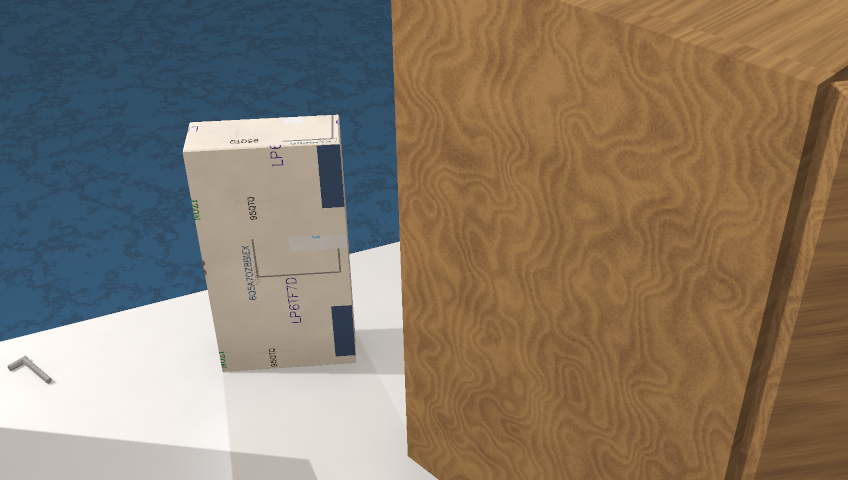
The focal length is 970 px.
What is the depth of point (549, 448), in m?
0.51
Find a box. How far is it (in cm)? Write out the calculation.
Pixel: (273, 239)
Opposite edges: (200, 248), (347, 237)
Size in the image = sqrt((347 - 200)**2 + (248 - 237)**2) = 147 px
True size ~ 9.6 cm
Depth = focal length * true size / size in the image = 970 * 9.6 / 147 = 63.3 cm
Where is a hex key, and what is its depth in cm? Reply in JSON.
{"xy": [30, 367], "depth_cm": 69.4}
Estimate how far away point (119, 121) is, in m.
2.79
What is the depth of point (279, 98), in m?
2.89
